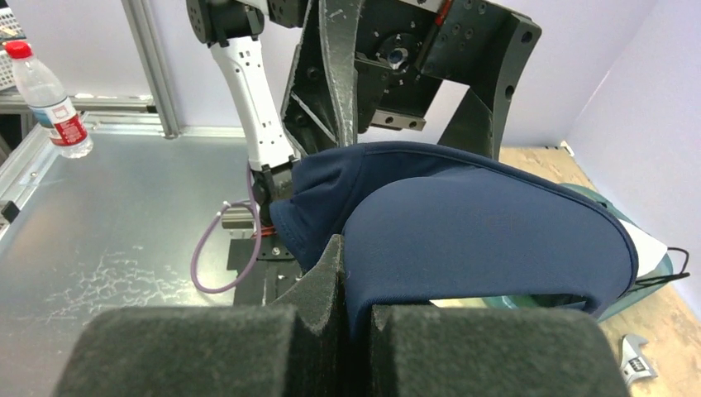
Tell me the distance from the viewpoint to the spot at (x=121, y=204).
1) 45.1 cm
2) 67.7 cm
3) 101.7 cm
2)
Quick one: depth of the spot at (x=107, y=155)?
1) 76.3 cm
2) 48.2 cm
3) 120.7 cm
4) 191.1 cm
1)
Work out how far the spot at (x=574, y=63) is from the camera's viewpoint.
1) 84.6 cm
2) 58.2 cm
1)
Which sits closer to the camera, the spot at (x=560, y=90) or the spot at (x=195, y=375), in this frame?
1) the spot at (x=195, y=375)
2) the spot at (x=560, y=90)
1)
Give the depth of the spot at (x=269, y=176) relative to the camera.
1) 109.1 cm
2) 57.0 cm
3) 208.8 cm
2)
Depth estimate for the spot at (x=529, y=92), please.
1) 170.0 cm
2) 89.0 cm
2)
